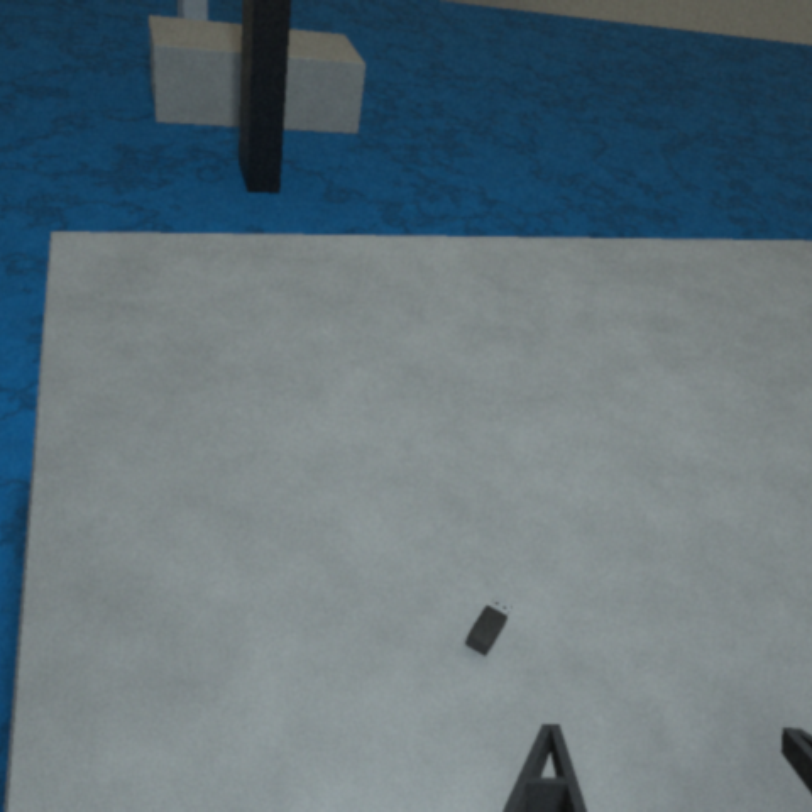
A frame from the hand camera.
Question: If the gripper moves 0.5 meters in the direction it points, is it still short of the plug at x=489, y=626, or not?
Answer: no

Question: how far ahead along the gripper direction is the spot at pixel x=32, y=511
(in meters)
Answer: Estimated 0.327 meters.

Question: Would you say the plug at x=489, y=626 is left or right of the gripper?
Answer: left

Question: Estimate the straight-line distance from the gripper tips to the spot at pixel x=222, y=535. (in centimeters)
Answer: 38.8 centimeters, roughly.

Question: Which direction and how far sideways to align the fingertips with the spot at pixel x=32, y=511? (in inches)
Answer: Should be 11.7 inches to the left.

